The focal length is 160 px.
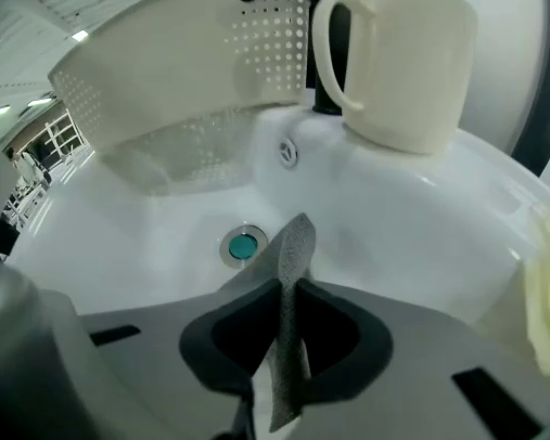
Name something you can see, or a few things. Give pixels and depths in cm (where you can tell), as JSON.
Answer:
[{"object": "teal drain", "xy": [243, 246], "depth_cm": 20.1}, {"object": "white sink", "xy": [409, 220]}, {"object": "grey towel", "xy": [295, 242], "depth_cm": 12.4}]

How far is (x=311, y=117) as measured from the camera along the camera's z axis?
143 millimetres

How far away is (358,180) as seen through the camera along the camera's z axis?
11.8 centimetres

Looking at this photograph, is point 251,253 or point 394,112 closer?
point 394,112

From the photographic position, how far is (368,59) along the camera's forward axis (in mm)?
68

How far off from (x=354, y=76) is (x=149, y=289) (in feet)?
1.005

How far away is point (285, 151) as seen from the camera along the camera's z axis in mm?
165

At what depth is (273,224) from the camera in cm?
21.3

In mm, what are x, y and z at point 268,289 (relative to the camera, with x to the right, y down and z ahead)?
(-4, 41, 94)

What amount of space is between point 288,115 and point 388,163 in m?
0.114

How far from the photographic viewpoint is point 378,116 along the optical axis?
0.284ft

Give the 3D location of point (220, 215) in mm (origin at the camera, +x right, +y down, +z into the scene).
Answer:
(-78, -6, 231)

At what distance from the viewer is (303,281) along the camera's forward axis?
0.103m

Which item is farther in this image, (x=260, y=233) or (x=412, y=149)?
(x=260, y=233)

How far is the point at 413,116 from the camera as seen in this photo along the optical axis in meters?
0.069

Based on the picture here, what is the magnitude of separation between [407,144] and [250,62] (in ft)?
0.557

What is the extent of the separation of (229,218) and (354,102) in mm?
199
